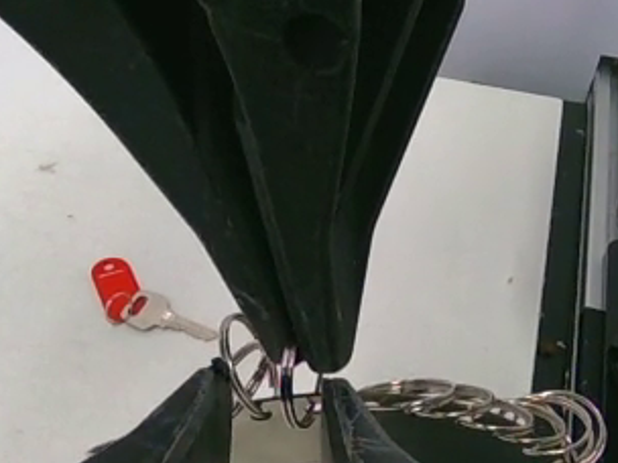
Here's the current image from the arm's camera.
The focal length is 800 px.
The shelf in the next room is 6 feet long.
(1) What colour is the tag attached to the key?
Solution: Red
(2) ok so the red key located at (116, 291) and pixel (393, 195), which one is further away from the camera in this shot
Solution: pixel (393, 195)
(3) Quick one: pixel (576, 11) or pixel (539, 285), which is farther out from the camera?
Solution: pixel (576, 11)
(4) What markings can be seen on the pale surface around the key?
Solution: A few small dark specks
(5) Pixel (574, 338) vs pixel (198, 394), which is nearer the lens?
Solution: pixel (198, 394)
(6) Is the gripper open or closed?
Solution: The gripper looks closed, with its dark fingers brought together at the tips.
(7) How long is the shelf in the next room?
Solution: 6 feet
